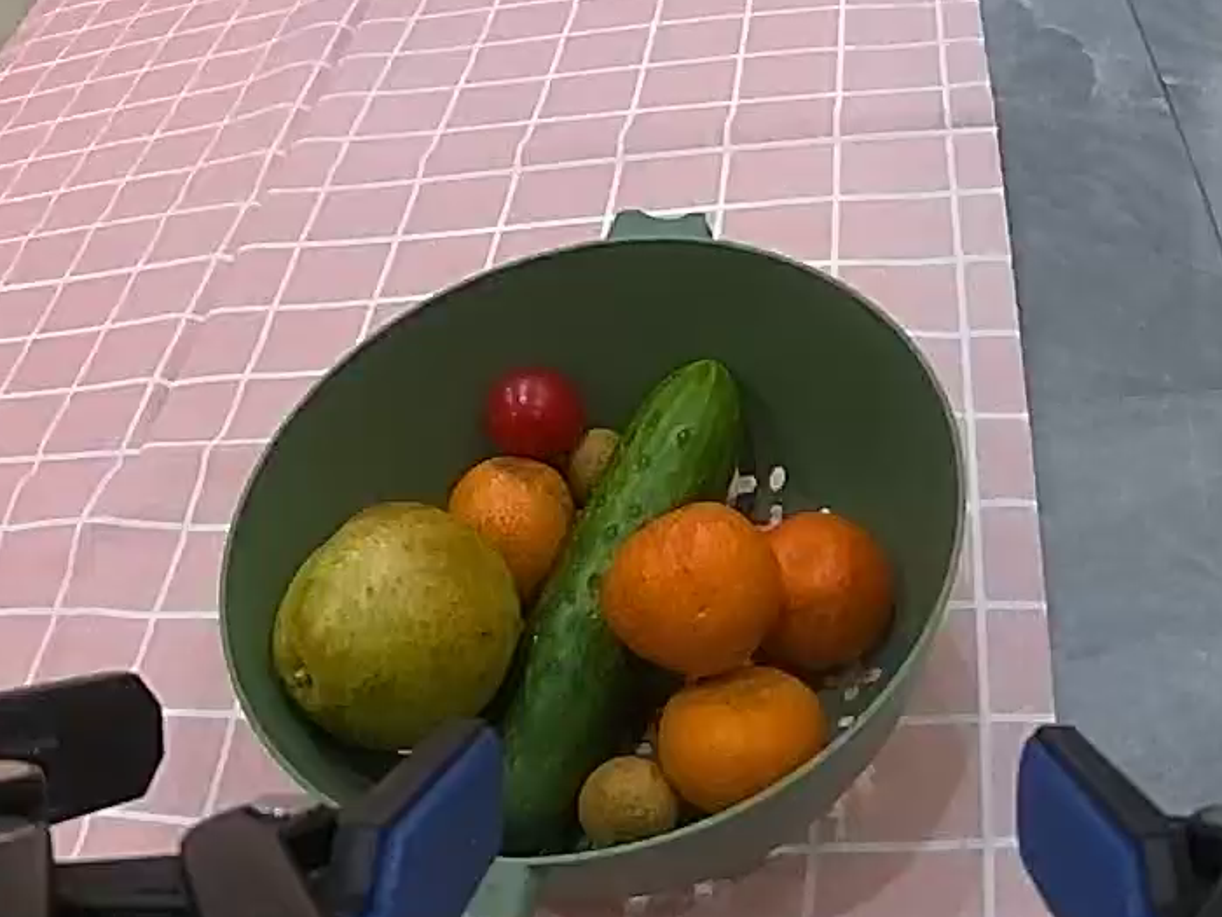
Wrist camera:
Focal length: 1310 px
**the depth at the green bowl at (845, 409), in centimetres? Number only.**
37.6

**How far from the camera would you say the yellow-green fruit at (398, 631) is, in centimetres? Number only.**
30.8

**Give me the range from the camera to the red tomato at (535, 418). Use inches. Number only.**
15.4

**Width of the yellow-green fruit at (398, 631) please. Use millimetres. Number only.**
64

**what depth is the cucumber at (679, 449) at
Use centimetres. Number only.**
37.6

